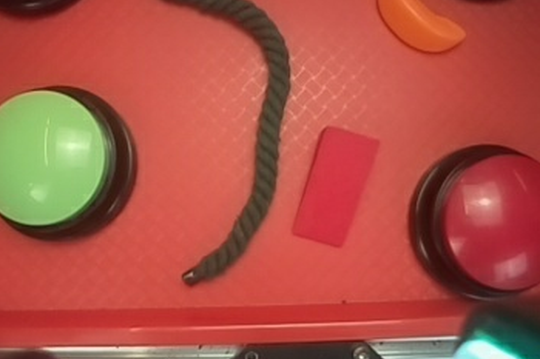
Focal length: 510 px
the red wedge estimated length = 6.3 centimetres.
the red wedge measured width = 3.1 centimetres.
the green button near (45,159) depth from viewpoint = 25.0 centimetres.
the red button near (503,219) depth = 25.9 centimetres.
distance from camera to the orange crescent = 28.5 centimetres.
